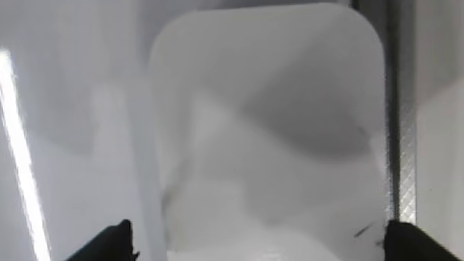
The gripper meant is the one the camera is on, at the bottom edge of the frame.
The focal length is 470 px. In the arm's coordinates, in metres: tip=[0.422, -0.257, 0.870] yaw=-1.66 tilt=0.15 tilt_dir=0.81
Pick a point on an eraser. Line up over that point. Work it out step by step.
Eraser: pixel (273, 201)
Spot straight below the gripper: (260, 229)
Offset right in the image ≈ 0.003 m
Offset up in the image ≈ 0.008 m
Image right, in the arm's axes = (cos(yaw), sin(yaw)) = (cos(-1.66), sin(-1.66)) = (-0.089, -0.996)
Image up, in the arm's axes = (-sin(yaw), cos(yaw)) = (0.996, -0.089)
Move = offset right × image right + offset up × image up = 0.003 × (-0.089, -0.996) + 0.008 × (0.996, -0.089) = (0.008, -0.004) m
Goal = tip + move = (0.422, -0.257) + (0.008, -0.004) = (0.430, -0.261) m
Distance to move = √(0.008² + (-0.004)²) = 0.009 m
Lined up to begin with (within 0.02 m)? 0.009 < 0.02, so yes
